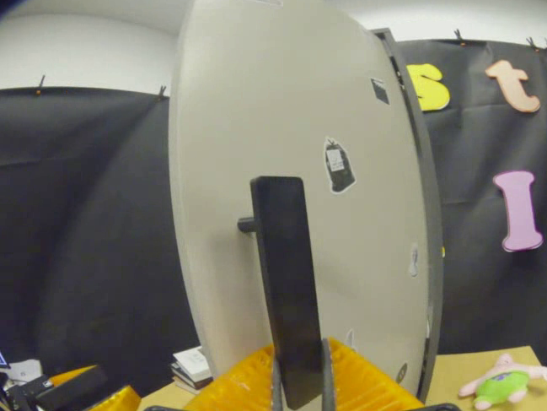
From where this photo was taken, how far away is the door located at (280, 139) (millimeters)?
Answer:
I'd say 170 mm.
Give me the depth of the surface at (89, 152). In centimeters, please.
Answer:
The depth is 85.6 cm.
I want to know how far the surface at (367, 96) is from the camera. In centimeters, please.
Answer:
Roughly 27.5 cm.
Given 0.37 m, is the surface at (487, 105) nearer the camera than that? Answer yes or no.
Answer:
No
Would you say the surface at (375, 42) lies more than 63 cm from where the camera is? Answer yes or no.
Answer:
No
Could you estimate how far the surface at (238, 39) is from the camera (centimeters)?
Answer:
Approximately 15.8 cm.
